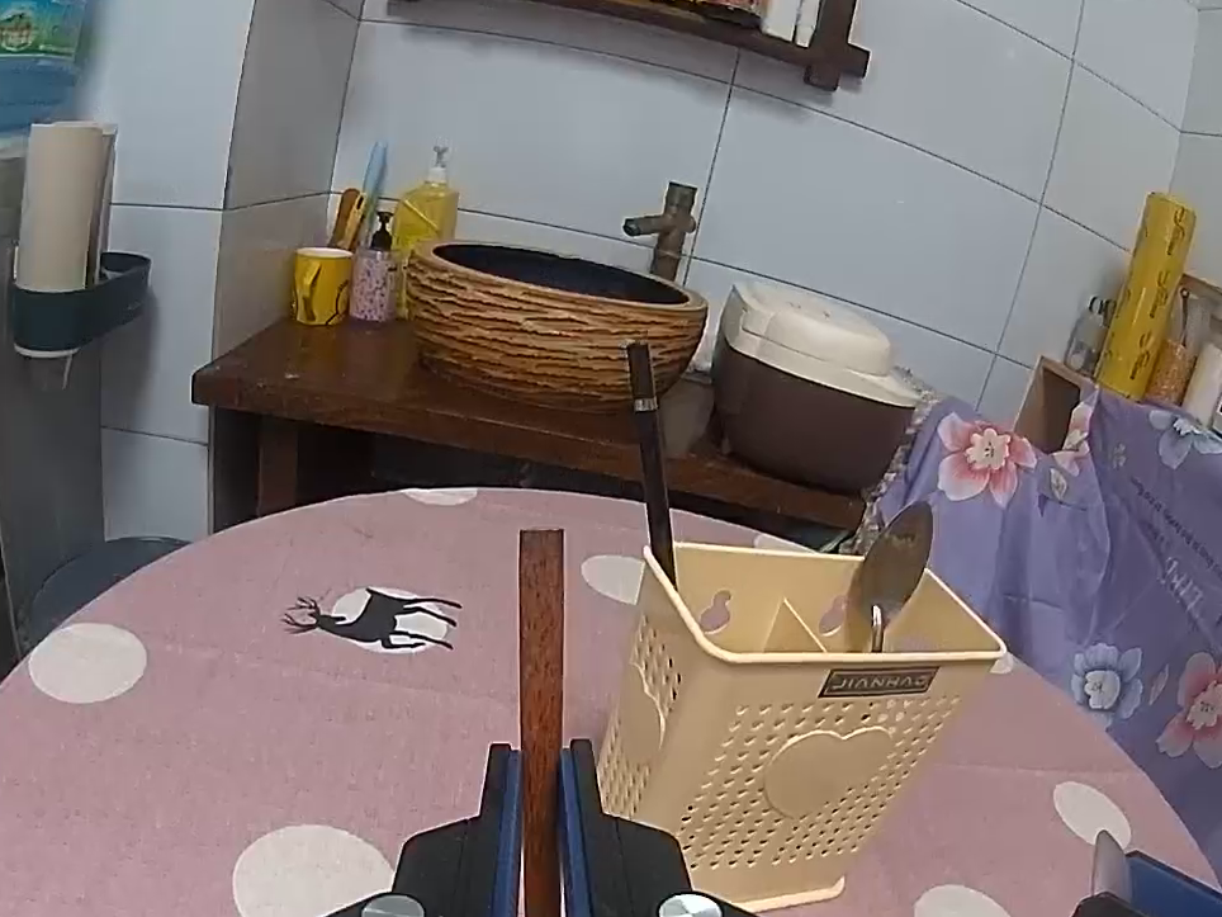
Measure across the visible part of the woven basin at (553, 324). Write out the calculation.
Real span ≈ 34.4 cm
Opposite edges: (407, 303), (692, 360)
Span in pixels = √((692 − 407)² + (360 − 303)²) = 291 px
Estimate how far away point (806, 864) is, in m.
0.317
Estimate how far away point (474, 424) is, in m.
0.818
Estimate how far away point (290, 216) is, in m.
0.980
